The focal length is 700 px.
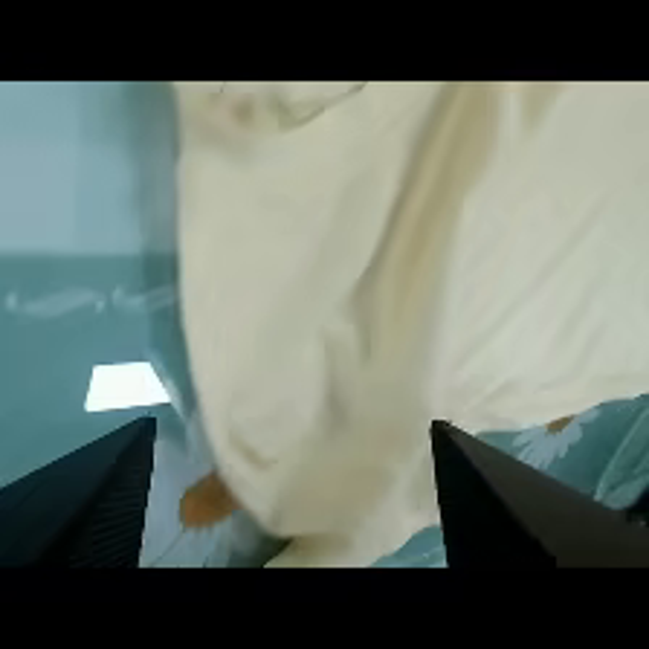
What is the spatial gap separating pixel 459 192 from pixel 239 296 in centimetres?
12.3

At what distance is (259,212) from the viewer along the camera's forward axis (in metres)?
0.27

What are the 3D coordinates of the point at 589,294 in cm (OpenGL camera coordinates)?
(18.9, 2.7, -45.9)

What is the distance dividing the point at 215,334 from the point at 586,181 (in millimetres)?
245

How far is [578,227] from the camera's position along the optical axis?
41.4cm

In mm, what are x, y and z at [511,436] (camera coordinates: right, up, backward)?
(146, -71, -488)

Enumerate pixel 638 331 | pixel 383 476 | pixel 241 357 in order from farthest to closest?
pixel 638 331 → pixel 383 476 → pixel 241 357

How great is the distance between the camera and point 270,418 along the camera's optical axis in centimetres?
32.2

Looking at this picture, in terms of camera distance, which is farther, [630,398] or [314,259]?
[630,398]

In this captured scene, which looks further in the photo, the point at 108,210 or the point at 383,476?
the point at 383,476

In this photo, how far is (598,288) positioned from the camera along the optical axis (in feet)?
1.52

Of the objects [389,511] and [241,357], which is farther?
[389,511]

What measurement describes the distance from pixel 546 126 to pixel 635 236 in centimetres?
15.2

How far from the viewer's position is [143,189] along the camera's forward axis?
23.6 centimetres

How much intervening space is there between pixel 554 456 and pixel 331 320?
318 millimetres

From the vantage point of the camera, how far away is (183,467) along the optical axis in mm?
306

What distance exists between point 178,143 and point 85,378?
9.1cm

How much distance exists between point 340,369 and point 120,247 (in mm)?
138

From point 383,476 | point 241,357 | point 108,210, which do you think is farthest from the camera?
point 383,476

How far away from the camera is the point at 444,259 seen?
0.34m

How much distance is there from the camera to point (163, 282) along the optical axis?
0.26 m

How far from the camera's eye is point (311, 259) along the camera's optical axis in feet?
0.97

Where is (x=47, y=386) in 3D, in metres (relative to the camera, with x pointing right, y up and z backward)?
(-0.091, -0.018, -0.247)
